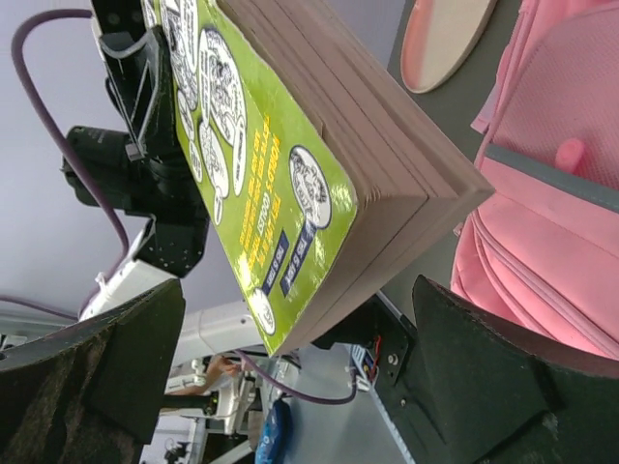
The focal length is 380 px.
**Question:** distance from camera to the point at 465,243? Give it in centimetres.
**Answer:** Maybe 29.7 cm.

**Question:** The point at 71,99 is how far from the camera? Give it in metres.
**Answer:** The point at 71,99 sits about 0.639 m away.

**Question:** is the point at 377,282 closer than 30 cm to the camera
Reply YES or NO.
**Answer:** YES

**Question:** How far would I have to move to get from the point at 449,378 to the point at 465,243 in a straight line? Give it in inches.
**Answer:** ~8.0 in

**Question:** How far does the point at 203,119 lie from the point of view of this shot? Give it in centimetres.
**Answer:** Roughly 16.6 cm from the viewpoint.

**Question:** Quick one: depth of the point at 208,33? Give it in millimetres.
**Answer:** Estimated at 130 mm.

